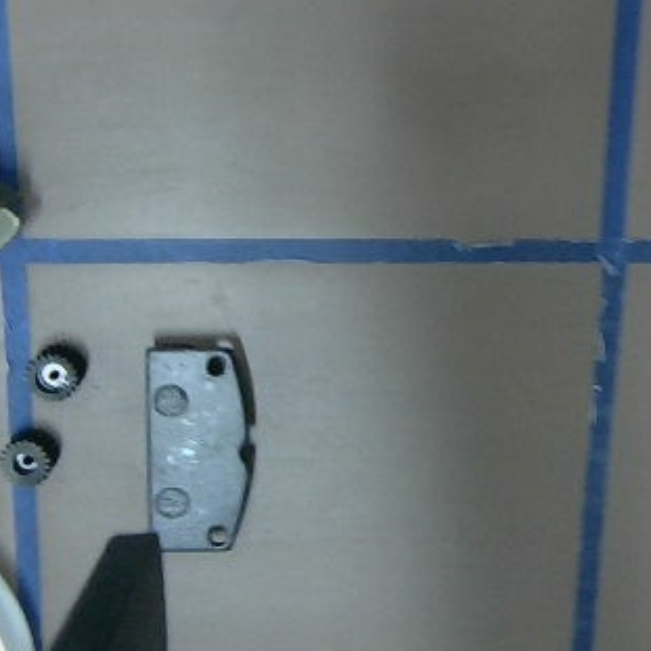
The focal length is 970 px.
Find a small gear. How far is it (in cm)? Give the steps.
Pixel: (28, 459)
Edges: (1, 457), (57, 457)
Size in pixels = 57 - 1 = 56 px
Actual size ≈ 2.2 cm
Depth = focal length · actual size / size in pixels = 970 · 2.2 / 56 = 38.1 cm
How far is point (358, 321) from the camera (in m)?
0.407
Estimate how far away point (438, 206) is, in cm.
39.7
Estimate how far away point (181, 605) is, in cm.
43.2
